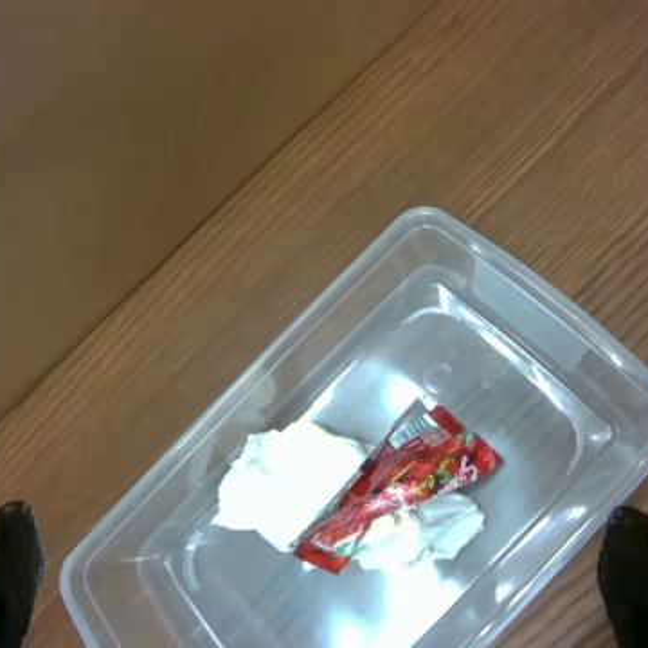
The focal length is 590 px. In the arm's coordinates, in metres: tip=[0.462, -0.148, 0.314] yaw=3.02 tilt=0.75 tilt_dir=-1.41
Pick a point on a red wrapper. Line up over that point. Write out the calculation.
Red wrapper: pixel (432, 458)
Spot straight below the gripper: (437, 504)
Gap right in the image ~ -0.001 m
Gap up in the image ~ 0.028 m
Image right, in the arm's axes = (cos(yaw), sin(yaw)) = (cos(3.02), sin(3.02)) = (-0.993, 0.121)
Image up, in the arm's axes = (-sin(yaw), cos(yaw)) = (-0.121, -0.993)
Move = gap right * image right + gap up * image up = -0.001 * (-0.993, 0.121) + 0.028 * (-0.121, -0.993) = (-0.002, -0.028) m
New position = tip + move = (0.462, -0.148) + (-0.002, -0.028) = (0.460, -0.176) m
Length of the move = sqrt((-0.002)**2 + (-0.028)**2) = 0.028 m
Lined up before moving (within 0.02 m)? 0.028 >= 0.02, so no
